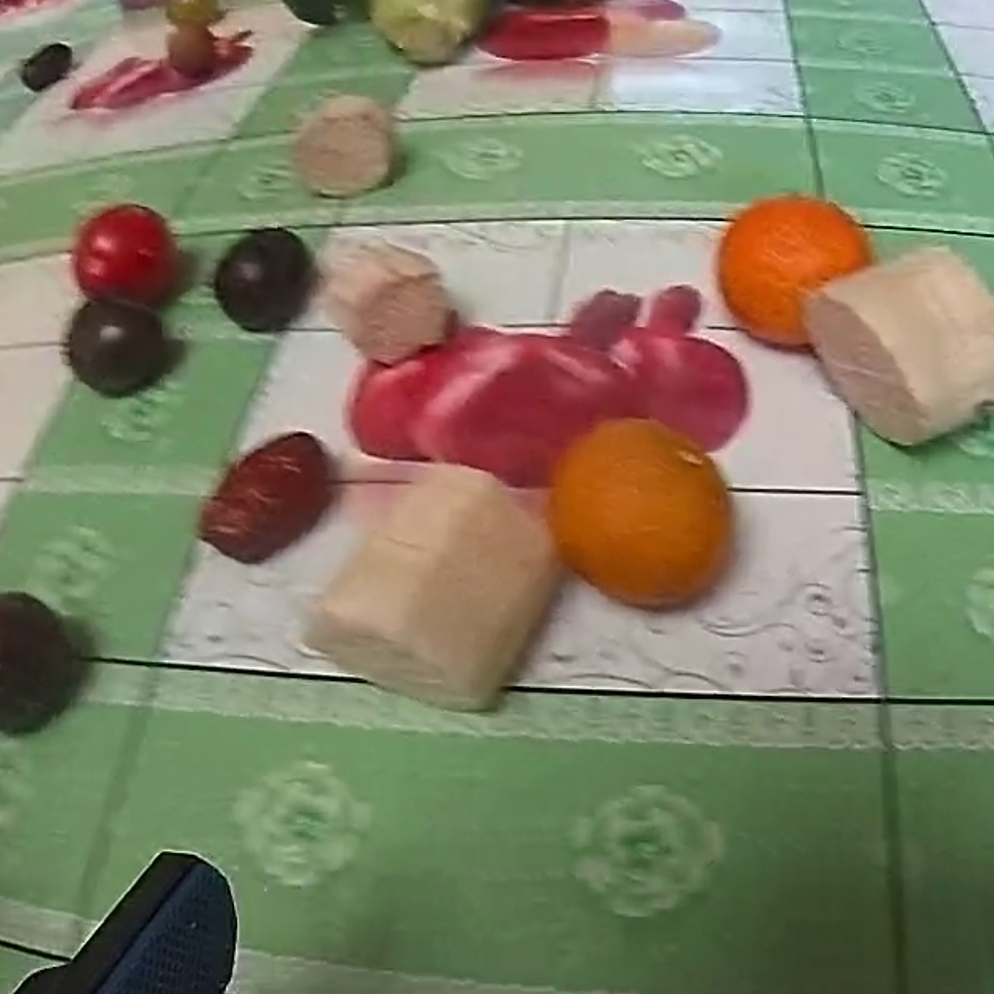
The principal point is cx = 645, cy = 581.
Write the position of the pale cut chunk relative to the camera as x, y, z, in centimetres, using the axes x right, y down, z forward. Answer: -3.1, 0.1, 14.9
If the camera's axes are x right, y down, z forward, what are the coordinates of the date relative to the camera, in centimetres? Answer: -7.2, -1.5, 18.0
